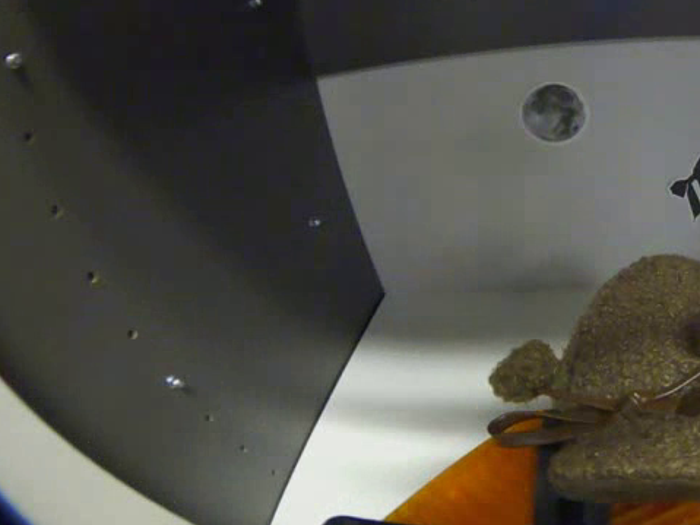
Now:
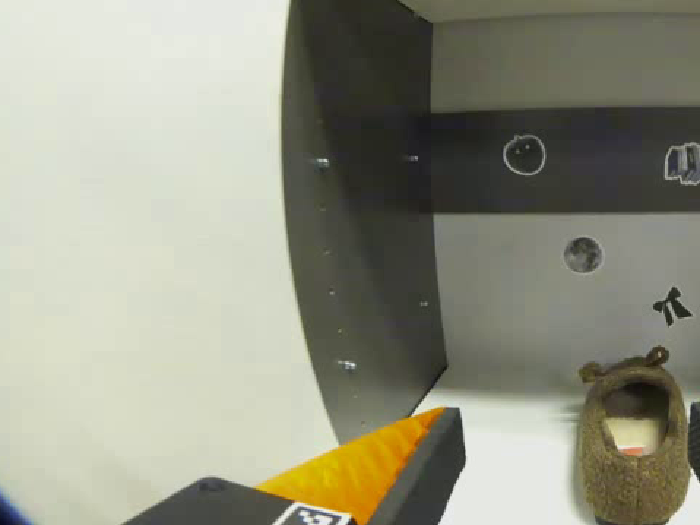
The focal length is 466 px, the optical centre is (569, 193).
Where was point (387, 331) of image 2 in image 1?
[247, 290]
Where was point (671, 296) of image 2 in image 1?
[698, 171]
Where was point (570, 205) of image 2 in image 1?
[526, 36]
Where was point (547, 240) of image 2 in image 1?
[494, 94]
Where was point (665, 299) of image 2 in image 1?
[689, 176]
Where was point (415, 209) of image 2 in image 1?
[284, 78]
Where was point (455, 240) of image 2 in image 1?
[354, 112]
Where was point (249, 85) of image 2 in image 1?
out of view
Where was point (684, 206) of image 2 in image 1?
out of view
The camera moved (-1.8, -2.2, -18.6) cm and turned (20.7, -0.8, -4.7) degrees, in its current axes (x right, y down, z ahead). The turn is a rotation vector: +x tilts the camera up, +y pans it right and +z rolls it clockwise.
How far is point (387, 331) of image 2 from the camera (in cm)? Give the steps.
In image 1: (247, 290)
Lens distortion: too large to triangulate
Estimated depth ≈ 36.1 cm
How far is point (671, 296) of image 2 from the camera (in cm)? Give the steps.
In image 1: (698, 171)
Lens distortion: too large to triangulate
Estimated depth ≈ 47.7 cm
